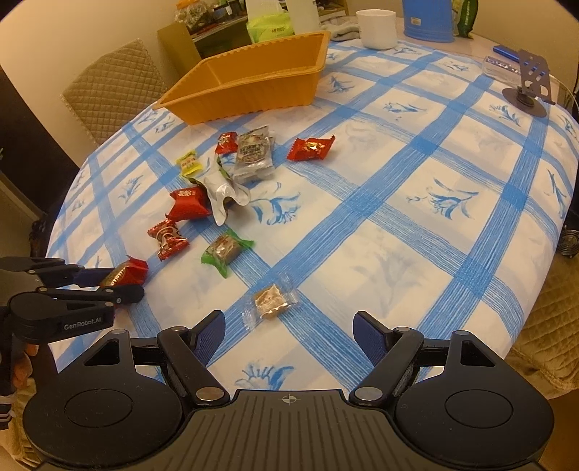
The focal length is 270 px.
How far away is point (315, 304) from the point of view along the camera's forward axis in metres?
0.202

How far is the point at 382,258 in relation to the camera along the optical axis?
0.207 m

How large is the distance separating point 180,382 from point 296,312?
145 mm

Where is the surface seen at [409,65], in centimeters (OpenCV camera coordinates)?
(21.6, -33.1, 36.5)

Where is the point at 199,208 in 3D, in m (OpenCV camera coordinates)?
(-0.089, -0.042, 0.259)

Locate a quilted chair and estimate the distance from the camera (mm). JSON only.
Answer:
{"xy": [112, 83], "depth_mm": 826}

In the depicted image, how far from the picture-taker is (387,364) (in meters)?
0.069

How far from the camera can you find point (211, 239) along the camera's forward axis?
0.261 metres

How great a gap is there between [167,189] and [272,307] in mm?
233

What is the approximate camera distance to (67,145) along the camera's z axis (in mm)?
977

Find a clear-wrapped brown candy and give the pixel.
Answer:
[271, 300]

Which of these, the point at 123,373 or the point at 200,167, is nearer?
the point at 123,373

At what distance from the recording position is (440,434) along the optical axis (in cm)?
3.9

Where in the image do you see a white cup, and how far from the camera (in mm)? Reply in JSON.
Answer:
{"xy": [376, 28], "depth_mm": 380}

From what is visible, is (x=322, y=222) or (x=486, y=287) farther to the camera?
(x=322, y=222)

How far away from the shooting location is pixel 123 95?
892mm

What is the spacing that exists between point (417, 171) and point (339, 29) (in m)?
0.495

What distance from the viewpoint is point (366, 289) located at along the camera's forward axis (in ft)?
0.648

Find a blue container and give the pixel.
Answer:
(428, 18)

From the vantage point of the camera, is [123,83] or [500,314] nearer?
[500,314]

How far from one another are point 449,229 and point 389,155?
10.5cm

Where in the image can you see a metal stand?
(528, 90)
